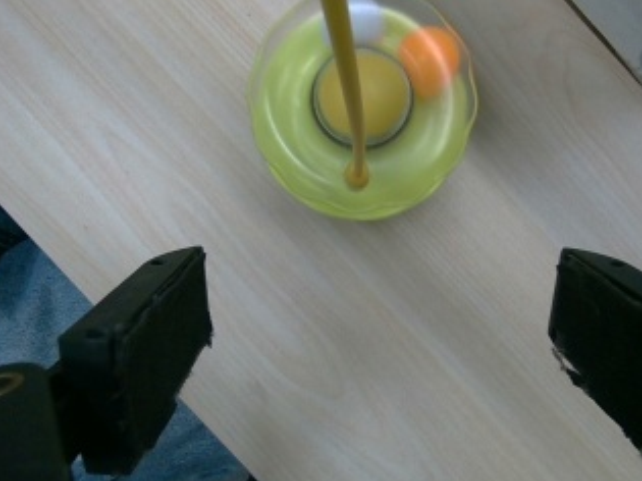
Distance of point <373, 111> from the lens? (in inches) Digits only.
6.2
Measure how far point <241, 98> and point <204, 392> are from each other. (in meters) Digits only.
0.147
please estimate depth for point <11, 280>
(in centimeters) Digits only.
27.7
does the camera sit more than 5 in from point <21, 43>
yes
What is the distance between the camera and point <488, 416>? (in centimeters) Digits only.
21.5
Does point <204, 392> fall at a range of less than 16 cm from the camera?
no
